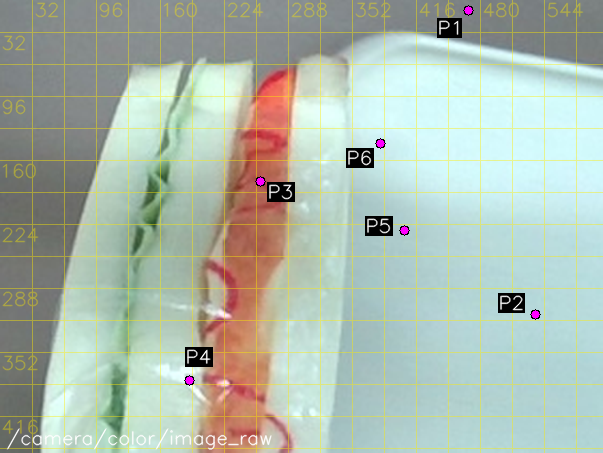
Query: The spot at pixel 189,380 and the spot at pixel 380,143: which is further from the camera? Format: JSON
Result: {"answer": "spot at pixel 380,143"}
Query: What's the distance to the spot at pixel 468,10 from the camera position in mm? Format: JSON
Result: {"answer_mm": 304}
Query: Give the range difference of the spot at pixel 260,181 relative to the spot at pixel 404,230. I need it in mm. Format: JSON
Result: {"answer_mm": -163}
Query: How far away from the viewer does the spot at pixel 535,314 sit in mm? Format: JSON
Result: {"answer_mm": 330}
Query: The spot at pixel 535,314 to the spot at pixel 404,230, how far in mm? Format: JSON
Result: {"answer_mm": 63}
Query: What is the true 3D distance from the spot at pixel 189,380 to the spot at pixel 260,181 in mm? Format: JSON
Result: {"answer_mm": 42}
